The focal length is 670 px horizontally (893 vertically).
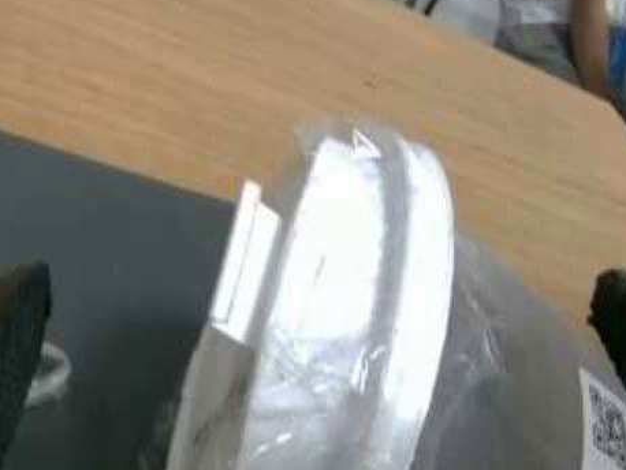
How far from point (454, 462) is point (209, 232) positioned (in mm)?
142

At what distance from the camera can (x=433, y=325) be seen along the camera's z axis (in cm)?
10.6

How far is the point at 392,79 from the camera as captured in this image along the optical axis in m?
0.400

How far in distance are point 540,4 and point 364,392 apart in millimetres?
1623

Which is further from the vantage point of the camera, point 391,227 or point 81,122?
point 81,122

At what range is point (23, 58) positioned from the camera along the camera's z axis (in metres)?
0.250

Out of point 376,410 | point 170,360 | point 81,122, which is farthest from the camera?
point 81,122

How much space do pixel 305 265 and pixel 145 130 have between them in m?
0.168

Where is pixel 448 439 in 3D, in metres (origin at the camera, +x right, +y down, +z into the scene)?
(0.022, 0.025, 0.109)

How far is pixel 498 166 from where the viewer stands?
393mm

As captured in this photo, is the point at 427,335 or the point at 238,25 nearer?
the point at 427,335

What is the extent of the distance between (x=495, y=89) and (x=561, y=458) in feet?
1.230

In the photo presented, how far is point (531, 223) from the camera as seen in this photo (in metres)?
0.365

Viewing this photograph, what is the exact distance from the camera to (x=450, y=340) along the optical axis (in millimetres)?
112

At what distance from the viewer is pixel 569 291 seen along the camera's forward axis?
33.5 centimetres

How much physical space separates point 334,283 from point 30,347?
0.052 meters

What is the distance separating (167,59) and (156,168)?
0.222 ft

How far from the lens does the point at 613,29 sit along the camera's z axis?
59.42 inches

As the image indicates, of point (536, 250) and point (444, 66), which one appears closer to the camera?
point (536, 250)

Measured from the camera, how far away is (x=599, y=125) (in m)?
0.536

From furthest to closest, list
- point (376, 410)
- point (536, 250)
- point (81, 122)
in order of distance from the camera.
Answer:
point (536, 250) → point (81, 122) → point (376, 410)

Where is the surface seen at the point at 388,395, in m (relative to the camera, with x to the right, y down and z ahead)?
(0.011, 0.018, 0.102)

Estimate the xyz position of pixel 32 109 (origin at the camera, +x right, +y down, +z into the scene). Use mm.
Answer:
(-103, -34, 234)
